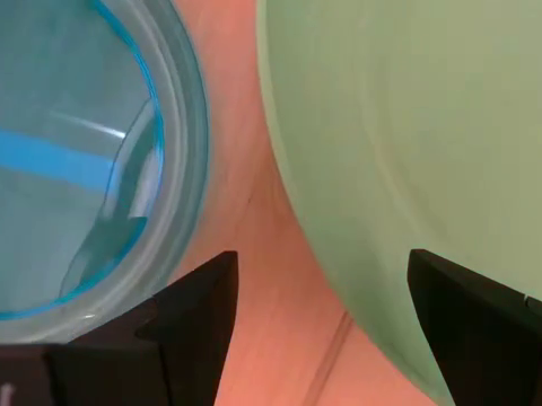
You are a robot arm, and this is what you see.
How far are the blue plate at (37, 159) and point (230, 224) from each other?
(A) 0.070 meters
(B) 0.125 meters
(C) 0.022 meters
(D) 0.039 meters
A
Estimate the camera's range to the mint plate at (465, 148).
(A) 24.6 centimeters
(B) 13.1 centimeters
B
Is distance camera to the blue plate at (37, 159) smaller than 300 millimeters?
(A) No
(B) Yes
B
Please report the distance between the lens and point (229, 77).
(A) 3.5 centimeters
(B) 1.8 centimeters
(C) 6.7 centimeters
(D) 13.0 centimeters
D
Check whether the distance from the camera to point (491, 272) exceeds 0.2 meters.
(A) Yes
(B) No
B
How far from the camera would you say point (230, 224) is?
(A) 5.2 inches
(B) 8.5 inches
A
